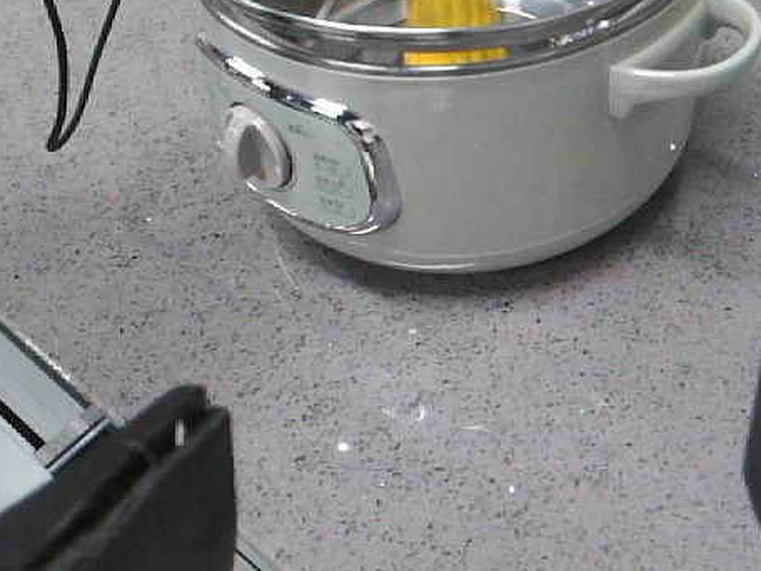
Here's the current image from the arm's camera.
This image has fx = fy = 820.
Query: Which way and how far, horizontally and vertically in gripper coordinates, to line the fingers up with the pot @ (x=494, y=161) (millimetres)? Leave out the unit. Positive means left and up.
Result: [-6, -26]
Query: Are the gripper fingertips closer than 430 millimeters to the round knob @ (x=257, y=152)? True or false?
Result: true
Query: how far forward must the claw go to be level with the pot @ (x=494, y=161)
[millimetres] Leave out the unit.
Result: 219
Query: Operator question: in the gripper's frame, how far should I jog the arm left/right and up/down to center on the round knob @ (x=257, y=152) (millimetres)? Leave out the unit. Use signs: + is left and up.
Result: [96, -29]
